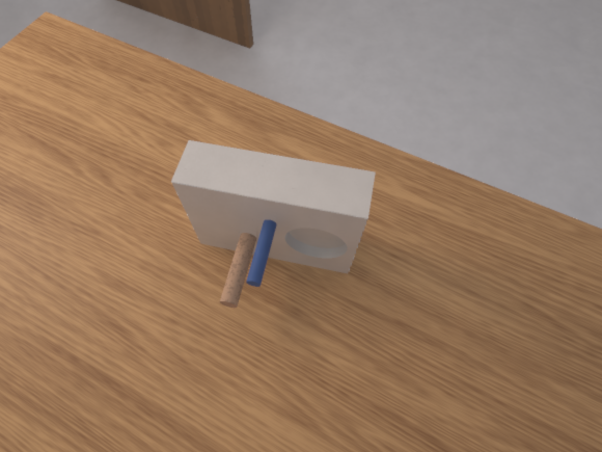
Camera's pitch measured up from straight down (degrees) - 28°
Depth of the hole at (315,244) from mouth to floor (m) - 0.009 metres
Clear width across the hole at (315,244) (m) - 0.048 metres
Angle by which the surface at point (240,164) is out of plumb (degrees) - 90°
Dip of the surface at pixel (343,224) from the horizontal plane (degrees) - 90°
